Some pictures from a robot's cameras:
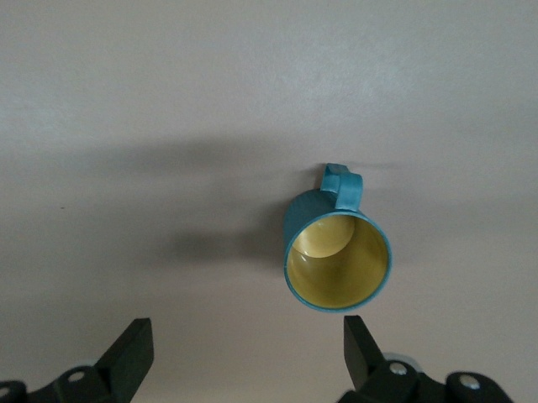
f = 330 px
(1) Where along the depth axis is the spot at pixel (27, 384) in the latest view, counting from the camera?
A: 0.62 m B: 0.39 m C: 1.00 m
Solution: B
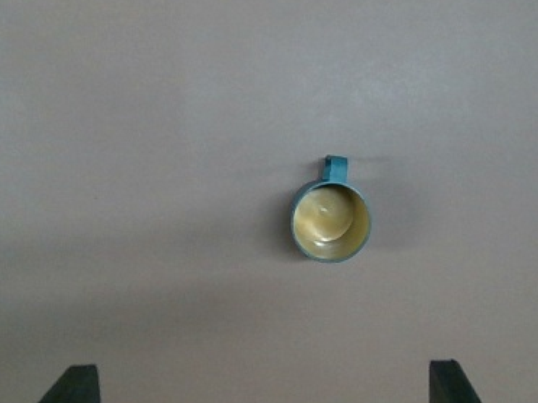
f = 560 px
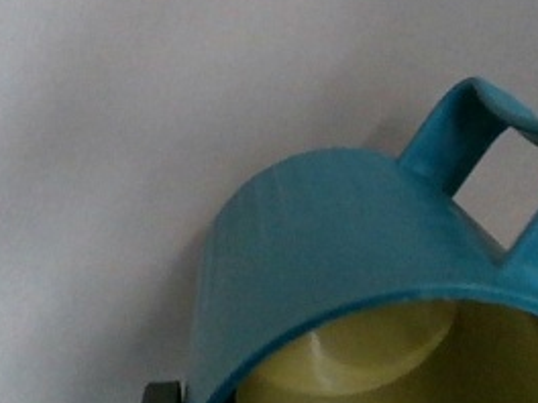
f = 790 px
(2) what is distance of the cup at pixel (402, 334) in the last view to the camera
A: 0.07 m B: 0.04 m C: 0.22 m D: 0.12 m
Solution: C
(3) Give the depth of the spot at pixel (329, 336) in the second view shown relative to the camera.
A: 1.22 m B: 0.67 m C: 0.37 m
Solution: B
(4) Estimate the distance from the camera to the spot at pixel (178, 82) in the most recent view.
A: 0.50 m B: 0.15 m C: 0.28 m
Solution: C
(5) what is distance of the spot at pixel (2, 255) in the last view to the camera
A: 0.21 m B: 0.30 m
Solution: B
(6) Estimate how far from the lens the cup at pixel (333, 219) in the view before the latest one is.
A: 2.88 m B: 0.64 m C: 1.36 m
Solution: B
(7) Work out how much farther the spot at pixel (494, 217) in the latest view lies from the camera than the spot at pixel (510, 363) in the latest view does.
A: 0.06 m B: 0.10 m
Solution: B
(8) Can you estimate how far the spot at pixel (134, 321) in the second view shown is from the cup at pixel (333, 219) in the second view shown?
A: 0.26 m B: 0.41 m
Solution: A
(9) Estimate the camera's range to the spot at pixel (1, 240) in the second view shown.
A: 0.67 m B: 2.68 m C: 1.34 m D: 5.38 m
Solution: A
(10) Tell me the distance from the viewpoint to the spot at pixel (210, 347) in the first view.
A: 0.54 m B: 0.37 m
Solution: B
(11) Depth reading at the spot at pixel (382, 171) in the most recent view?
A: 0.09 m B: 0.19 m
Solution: B
